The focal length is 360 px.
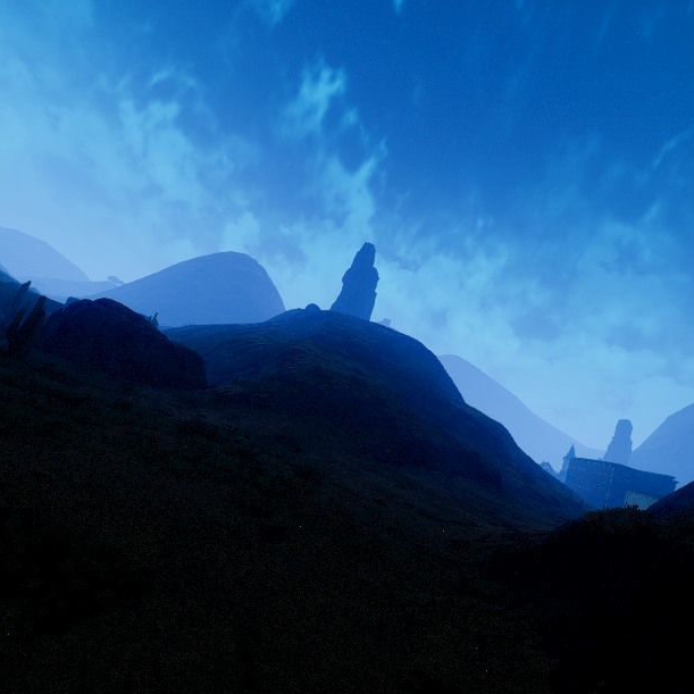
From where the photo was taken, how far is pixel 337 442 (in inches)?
947

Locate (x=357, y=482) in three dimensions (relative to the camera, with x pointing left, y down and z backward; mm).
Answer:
(-437, 5828, -15717)

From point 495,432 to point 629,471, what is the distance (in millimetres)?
40355

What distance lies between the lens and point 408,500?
15636mm

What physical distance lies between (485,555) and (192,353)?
2393 cm

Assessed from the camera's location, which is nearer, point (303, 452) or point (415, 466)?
point (303, 452)

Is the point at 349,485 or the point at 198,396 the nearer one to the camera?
the point at 349,485

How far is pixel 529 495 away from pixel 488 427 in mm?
15877

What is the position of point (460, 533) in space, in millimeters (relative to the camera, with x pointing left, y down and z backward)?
(-3498, 5744, -11298)

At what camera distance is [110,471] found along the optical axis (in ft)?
22.9

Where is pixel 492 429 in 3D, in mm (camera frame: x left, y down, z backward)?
(-23060, 13171, -58124)

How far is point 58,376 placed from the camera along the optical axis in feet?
47.9

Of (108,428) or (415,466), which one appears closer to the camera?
(108,428)

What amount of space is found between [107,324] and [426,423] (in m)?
33.1

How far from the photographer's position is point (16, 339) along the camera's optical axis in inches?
601

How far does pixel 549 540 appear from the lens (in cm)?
838

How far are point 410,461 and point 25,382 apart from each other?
24.8 m

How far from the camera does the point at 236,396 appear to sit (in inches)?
1021

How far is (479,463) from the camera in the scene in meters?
36.0

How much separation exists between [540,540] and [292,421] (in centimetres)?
1854

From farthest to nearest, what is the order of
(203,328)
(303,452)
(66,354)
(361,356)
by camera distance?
(203,328) > (361,356) > (66,354) > (303,452)

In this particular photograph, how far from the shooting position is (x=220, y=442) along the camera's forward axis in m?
13.9

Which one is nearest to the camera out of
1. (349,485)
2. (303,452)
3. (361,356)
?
(349,485)
